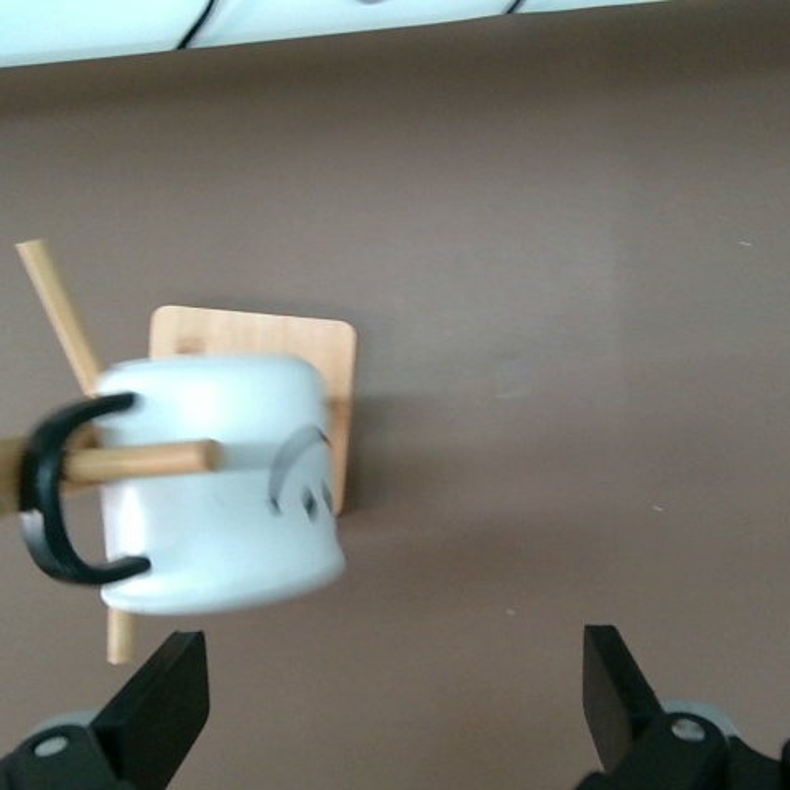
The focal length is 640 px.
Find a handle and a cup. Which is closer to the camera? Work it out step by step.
Handle: at (45, 534), depth ≈ 19.5 cm
Cup: at (239, 535), depth ≈ 22.7 cm
Compare the depths: 19.5 < 22.7
Answer: handle
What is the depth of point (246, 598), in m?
0.23
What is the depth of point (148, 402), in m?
0.22
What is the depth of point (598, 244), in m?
0.51
